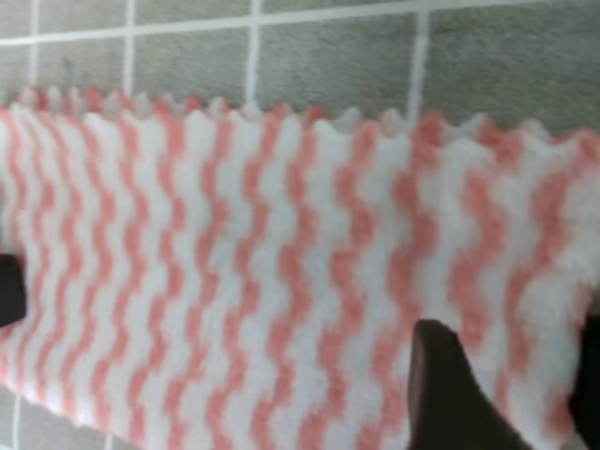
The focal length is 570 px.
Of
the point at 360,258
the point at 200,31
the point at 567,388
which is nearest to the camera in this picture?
the point at 567,388

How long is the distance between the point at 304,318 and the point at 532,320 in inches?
2.16

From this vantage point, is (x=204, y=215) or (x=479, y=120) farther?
(x=204, y=215)

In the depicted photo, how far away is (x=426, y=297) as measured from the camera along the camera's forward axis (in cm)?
13.8

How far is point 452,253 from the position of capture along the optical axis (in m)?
0.134

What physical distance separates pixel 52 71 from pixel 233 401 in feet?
0.429

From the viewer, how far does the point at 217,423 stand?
15.7cm

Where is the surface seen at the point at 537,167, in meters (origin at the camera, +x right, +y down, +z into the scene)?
(0.053, -0.016, 0.124)

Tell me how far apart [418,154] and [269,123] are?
0.138ft

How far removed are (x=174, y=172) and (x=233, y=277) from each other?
0.121 feet

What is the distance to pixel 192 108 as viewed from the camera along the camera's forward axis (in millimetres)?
170

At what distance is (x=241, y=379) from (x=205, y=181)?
2.22 inches

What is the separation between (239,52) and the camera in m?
0.161

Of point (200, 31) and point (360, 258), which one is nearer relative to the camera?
point (360, 258)

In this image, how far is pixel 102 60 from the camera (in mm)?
188

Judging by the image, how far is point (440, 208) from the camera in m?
0.135

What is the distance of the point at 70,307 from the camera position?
193 millimetres

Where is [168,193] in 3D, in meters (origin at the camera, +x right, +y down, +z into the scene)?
(-0.036, -0.014, 0.171)

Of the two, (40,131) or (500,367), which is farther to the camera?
(40,131)

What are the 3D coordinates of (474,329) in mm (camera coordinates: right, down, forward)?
(42, 20, 132)

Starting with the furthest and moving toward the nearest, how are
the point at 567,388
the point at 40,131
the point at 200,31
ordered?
the point at 40,131, the point at 200,31, the point at 567,388

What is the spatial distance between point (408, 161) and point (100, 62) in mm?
111

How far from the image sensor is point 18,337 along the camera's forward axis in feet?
0.669
